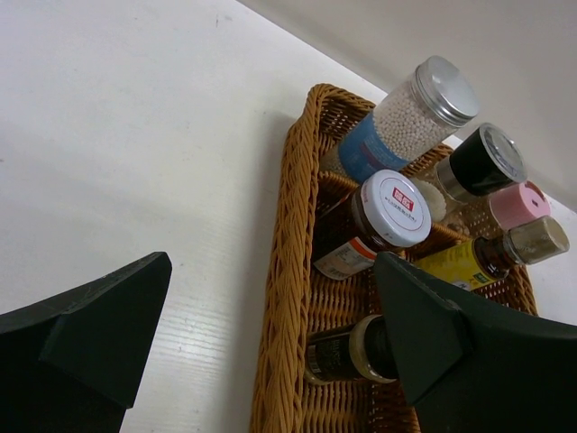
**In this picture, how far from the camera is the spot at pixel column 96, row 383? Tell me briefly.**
Around 3.7 inches.

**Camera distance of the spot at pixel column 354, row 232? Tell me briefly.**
Estimated at 10.4 inches.

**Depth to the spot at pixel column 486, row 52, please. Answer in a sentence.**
It's 19.8 inches away.

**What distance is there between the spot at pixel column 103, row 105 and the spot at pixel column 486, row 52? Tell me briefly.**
Looks like 20.3 inches.

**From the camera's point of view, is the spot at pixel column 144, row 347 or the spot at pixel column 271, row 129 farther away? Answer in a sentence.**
I'd go with the spot at pixel column 271, row 129.

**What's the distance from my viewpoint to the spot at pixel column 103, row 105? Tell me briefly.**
Depth: 11.6 inches.

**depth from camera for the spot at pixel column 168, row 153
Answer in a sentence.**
I'd say 12.0 inches.

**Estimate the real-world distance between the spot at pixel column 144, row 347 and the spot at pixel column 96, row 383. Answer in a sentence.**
They're about 1.3 inches apart.

